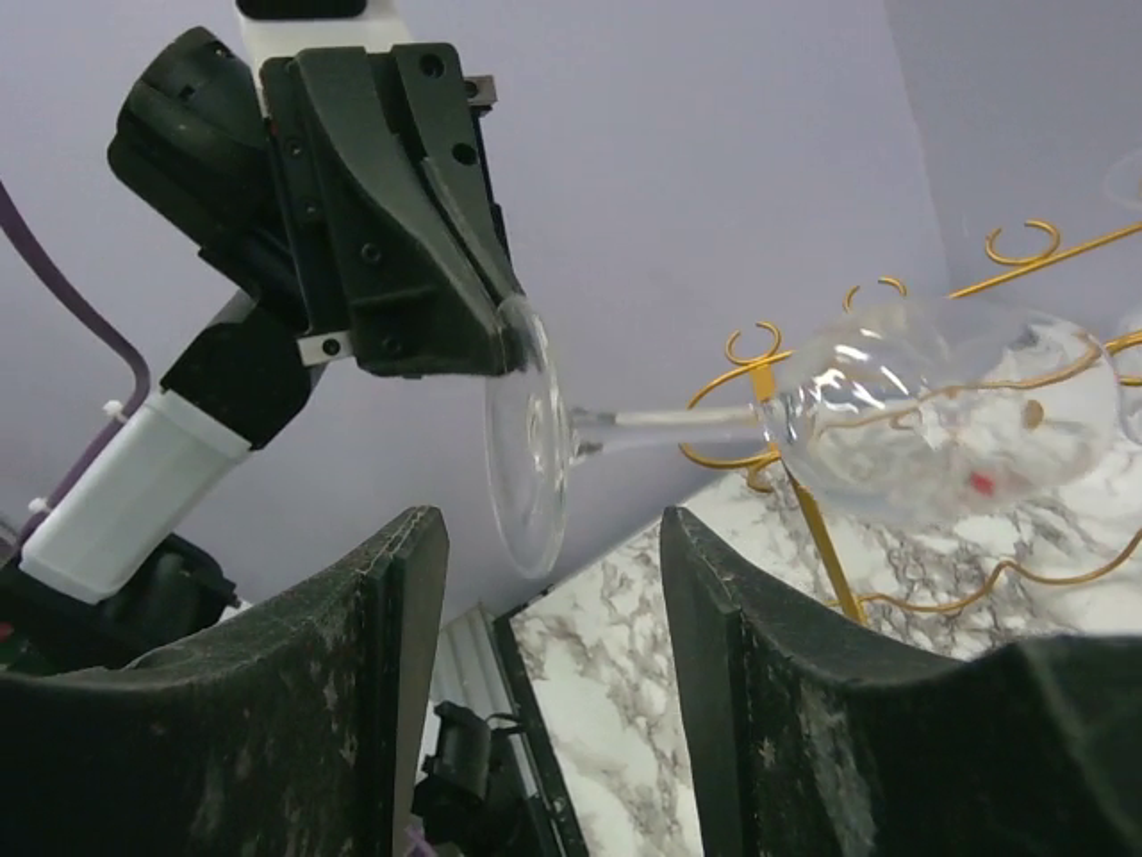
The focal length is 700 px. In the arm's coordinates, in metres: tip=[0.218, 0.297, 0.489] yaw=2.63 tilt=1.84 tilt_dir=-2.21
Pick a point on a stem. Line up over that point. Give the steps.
Stem: pixel (596, 429)
Spot straight below the gripper: below the picture
Gap right in the picture ≈ 0.011 m
Gap up in the picture ≈ 0.036 m
Picture right, in the arm's axes = (cos(yaw), sin(yaw)) = (cos(2.63), sin(2.63)) = (-0.872, 0.490)
Picture up, in the arm's axes = (-sin(yaw), cos(yaw)) = (-0.490, -0.872)
Move = gap right * picture right + gap up * picture up = 0.011 * (-0.872, 0.490) + 0.036 * (-0.490, -0.872) = (-0.027, -0.026) m
New position = tip + move = (0.218, 0.297) + (-0.027, -0.026) = (0.191, 0.271) m
Length of the move = sqrt((-0.027)^2 + (-0.026)^2) = 0.037 m
Lined up to begin with (within 0.02 m)? 0.037 >= 0.02, so no
